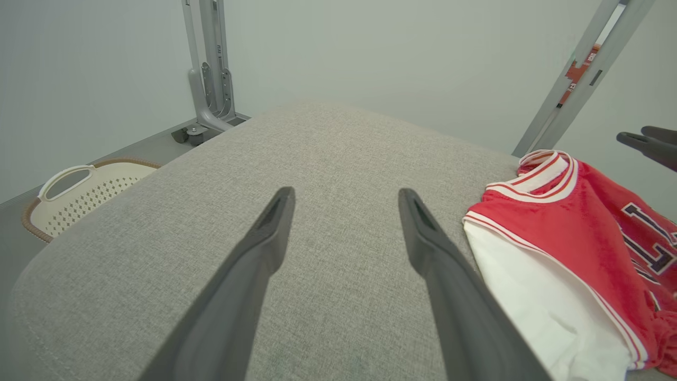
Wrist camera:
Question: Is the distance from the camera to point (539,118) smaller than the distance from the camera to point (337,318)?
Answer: Nope.

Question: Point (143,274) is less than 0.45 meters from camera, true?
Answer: Yep.

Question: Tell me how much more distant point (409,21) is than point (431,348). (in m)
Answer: Around 0.457 meters.

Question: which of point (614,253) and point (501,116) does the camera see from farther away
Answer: Point (501,116).

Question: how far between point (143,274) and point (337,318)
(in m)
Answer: Around 0.152 meters.

